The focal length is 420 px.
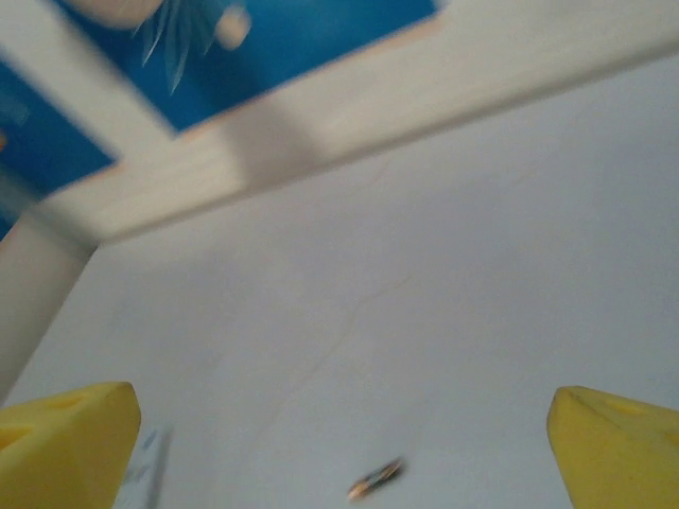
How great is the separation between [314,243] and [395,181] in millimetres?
125

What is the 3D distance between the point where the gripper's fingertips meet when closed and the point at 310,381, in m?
0.320

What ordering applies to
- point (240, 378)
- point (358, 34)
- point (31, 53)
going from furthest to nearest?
point (31, 53), point (358, 34), point (240, 378)

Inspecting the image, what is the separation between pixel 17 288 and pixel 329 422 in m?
0.721

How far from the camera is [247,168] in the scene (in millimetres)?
659

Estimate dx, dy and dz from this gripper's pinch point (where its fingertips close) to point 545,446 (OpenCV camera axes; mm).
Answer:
(139, 96, 183)

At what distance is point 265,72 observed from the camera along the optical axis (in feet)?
1.740

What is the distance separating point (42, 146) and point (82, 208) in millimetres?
147

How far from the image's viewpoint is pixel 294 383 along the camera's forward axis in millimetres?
408

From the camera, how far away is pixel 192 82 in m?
0.554

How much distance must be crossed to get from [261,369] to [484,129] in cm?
37.4

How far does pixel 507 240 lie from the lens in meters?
0.387

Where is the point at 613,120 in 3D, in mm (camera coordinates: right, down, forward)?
(275, -133, 410)

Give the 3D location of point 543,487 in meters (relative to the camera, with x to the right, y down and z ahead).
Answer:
(0.132, 0.150, 0.265)

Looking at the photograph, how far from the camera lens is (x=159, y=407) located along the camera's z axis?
0.479m

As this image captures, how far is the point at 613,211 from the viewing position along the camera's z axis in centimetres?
35.3

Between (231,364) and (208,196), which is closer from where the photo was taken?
(231,364)

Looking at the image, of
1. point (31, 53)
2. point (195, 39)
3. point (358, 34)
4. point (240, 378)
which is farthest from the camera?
point (31, 53)

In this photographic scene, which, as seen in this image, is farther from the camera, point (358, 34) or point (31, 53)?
point (31, 53)

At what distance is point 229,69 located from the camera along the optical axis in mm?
534

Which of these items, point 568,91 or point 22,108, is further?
point 22,108

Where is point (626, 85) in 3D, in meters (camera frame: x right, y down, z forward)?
(0.300, -0.176, 0.428)

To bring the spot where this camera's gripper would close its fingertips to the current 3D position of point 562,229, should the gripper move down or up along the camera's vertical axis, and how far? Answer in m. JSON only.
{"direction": "up", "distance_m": 0.056}

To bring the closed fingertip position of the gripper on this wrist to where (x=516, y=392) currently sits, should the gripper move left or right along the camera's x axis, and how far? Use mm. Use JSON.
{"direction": "right", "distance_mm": 131}

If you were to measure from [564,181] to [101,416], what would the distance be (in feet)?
1.384

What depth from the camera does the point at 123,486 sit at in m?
0.435

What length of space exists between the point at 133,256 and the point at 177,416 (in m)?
0.385
